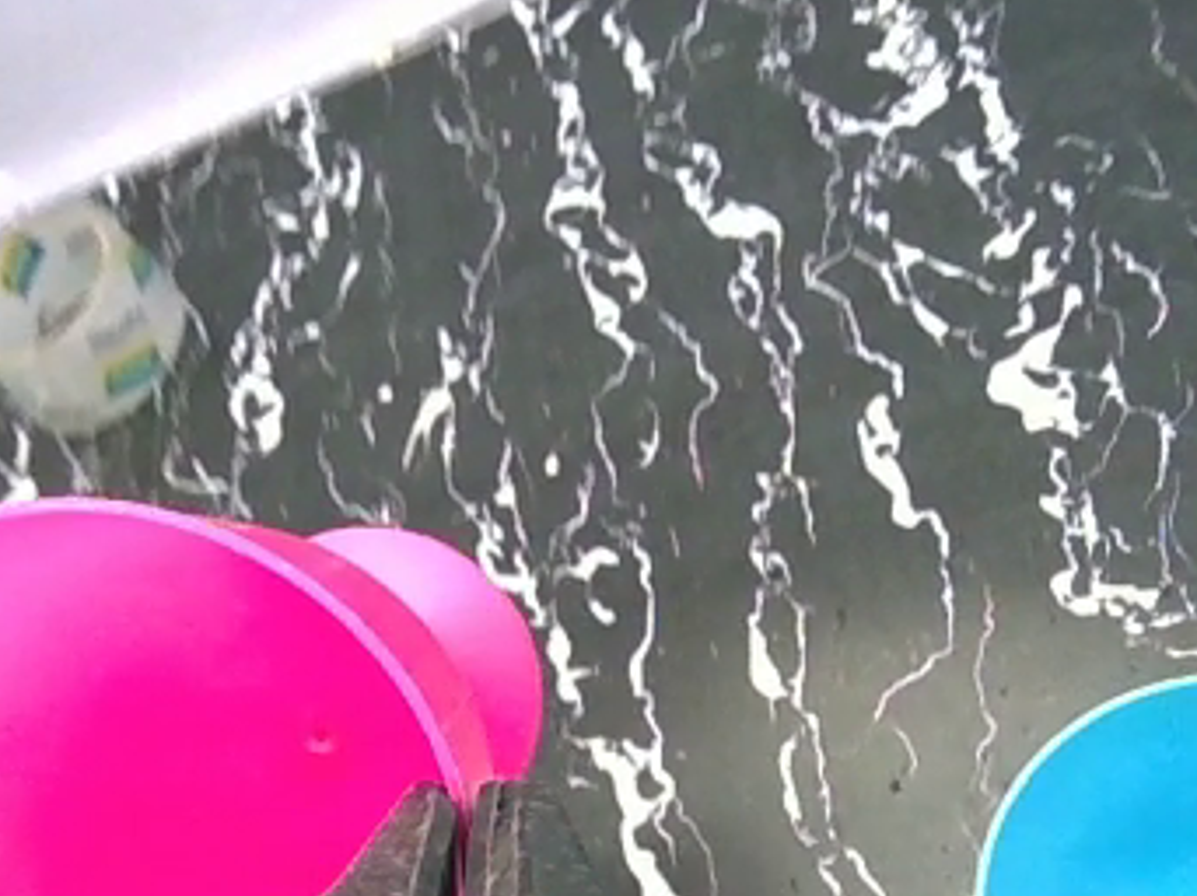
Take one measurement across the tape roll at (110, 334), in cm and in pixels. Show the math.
True size ≈ 8.6 cm
Edges: (3, 388), (142, 249)
Size in pixels = √((142 - 3)² + (388 - 249)²) = 197 px
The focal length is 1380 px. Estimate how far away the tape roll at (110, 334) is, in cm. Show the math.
Distance = focal length × true size / size in pixels = 1380 × 8.6 / 197 = 60.2 cm
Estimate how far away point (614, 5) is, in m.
0.608
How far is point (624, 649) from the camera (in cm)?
47.8
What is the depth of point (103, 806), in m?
0.183
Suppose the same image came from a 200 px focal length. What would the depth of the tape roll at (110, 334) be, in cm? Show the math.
Distance = focal length × true size / size in pixels = 200 × 8.6 / 197 = 8.7 cm
